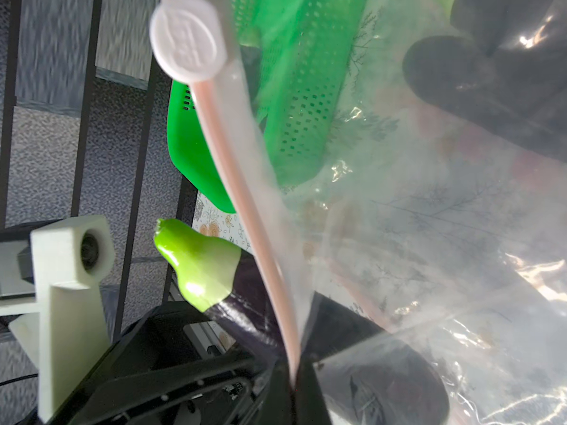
lens-to-pixel (x=9, y=137) distance (centimetres): 46.1
pixel (x=130, y=384) compared to pixel (x=482, y=23), nearer: pixel (x=130, y=384)
range pixel (x=415, y=140) to pixel (x=506, y=356) (centimetres): 15.5
larger camera distance pixel (x=506, y=356) or pixel (x=415, y=140): pixel (x=415, y=140)
